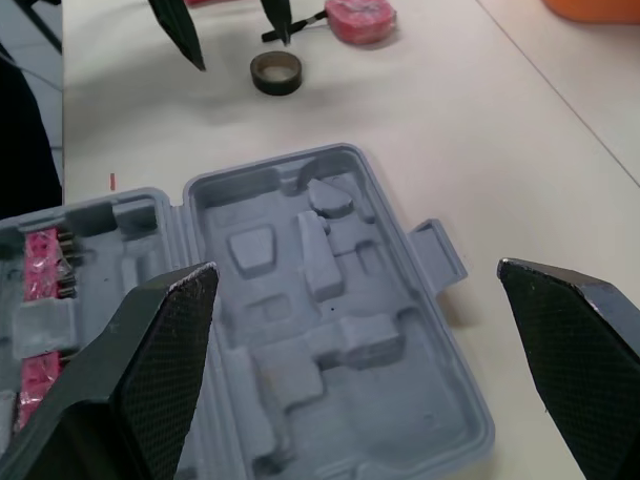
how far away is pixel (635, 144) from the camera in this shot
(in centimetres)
Its depth is about 30.7 cm.

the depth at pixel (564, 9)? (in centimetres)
About 38.0 cm from the camera.

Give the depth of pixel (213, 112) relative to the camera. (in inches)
The depth is 12.6 in.

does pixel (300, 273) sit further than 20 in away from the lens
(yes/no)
no

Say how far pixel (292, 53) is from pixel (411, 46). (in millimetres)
Looks like 106 mm.

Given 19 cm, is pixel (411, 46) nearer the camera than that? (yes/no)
no

